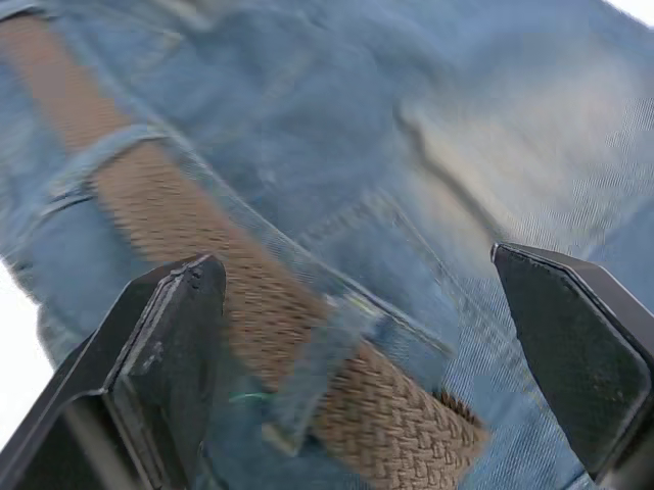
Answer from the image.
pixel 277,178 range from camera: 0.188 meters
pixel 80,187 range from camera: 0.148 meters
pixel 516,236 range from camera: 0.168 meters
